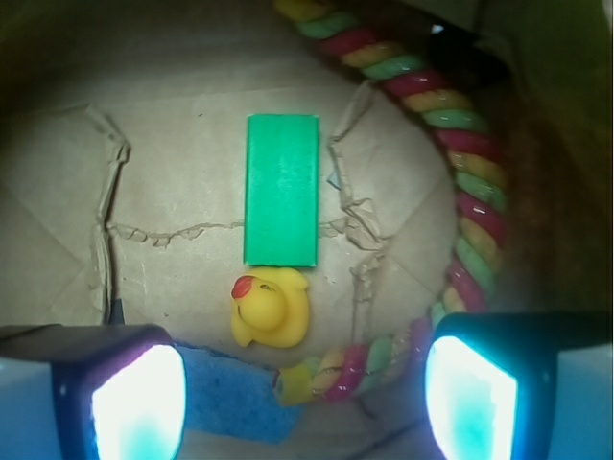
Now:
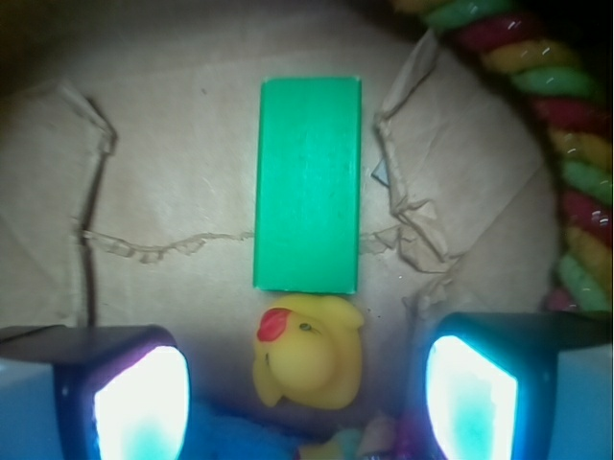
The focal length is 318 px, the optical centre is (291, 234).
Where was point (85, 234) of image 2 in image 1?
[107, 224]
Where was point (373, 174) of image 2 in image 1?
[328, 180]
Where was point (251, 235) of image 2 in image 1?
[240, 224]
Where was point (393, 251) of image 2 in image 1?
[343, 235]
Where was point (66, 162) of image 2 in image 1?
[88, 168]
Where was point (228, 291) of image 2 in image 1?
[222, 267]
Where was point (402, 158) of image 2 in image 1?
[348, 169]
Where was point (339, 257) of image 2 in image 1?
[303, 238]
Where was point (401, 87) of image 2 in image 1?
[347, 119]
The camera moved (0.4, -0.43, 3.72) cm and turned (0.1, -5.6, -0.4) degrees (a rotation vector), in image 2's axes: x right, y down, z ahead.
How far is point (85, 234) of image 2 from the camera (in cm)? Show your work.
Match in image 1: (107, 224)
Lens distortion: too large to triangulate
Depth ≈ 10.7 cm
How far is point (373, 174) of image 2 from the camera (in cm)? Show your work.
Match in image 1: (328, 180)
Lens distortion: small
Without the rotation = (328, 180) rotated by (-0.1, 5.6, 0.4) degrees = (360, 180)
Parallax in x = 360 − 373 = -13 px
Pixels from centre = 360 − 291 = 69 px
Depth = (focal length × move right − pixels from centre × move ahead) / parallax = (318 × 0.4 − 69 × 3.72) / (-13) = (127.2 − 256.68) / (-13) = -129.48 / (-13) = 10.0 cm
